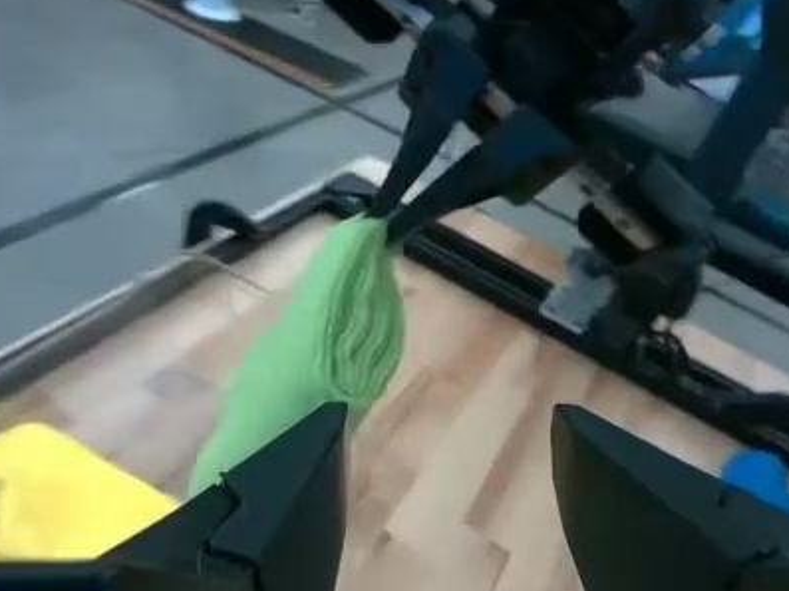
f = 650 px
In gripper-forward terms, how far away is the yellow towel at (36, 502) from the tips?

8 inches

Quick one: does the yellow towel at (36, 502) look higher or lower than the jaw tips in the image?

lower

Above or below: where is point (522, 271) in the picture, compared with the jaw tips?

above

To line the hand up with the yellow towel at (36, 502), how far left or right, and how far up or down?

8 inches to the left / 6 inches down

